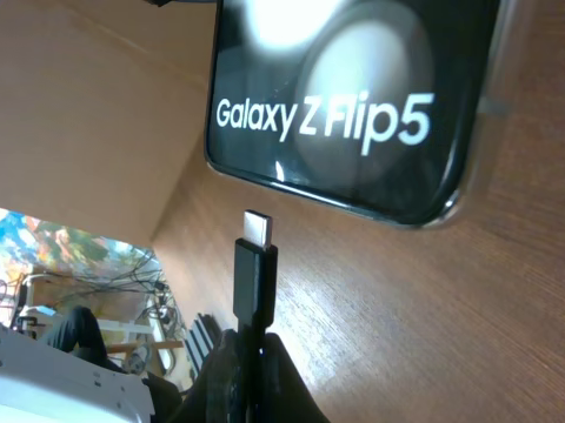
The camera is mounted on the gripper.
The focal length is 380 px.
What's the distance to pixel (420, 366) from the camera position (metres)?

approximately 0.337 metres

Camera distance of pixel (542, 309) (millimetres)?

approximately 286 millimetres

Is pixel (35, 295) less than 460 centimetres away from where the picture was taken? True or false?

true

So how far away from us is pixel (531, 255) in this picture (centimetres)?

approximately 30.1 centimetres

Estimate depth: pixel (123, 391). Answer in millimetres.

approximately 347 millimetres

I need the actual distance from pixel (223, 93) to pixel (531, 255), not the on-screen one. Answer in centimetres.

approximately 29.9 centimetres

